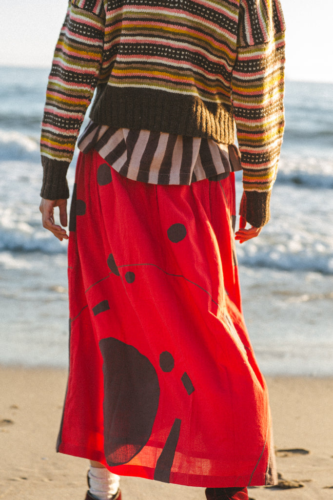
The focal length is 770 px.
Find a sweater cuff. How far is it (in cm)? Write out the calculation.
Location: (54, 179)
Edge pixels: (53, 160), (56, 199)
Span in the image = √((56 − 53)² + (199 − 160)²) = 39 px
Physical span ≈ 9.5 cm
Distance = focal length × physical span / span in the image = 770 × 9.5 / 39 = 187.6 cm
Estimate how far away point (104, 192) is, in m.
1.812
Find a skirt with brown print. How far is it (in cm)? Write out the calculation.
Location: (160, 335)
Edge pixels: (95, 153), (192, 485)
Span in the image = √((192 − 95)² + (485 − 153)²) = 346 px
Physical span ≈ 79.2 cm
Distance = focal length × physical span / span in the image = 770 × 79.2 / 346 = 176.3 cm
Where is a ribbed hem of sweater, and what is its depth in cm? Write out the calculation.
Location: (163, 113)
Edge pixels: (95, 102), (234, 125)
Span in the image = √((234 − 95)² + (125 − 102)²) = 141 px
Physical span ≈ 32.0 cm
Distance = focal length × physical span / span in the image = 770 × 32.0 / 141 = 174.8 cm
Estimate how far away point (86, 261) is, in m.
1.854
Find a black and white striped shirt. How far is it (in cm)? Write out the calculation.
Location: (160, 155)
Edge pixels: (78, 142), (241, 167)
Span in the image = √((241 − 78)² + (167 − 142)²) = 165 px
Physical span ≈ 37.6 cm
Distance = focal length × physical span / span in the image = 770 × 37.6 / 165 = 175.5 cm
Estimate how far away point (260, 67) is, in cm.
172.8
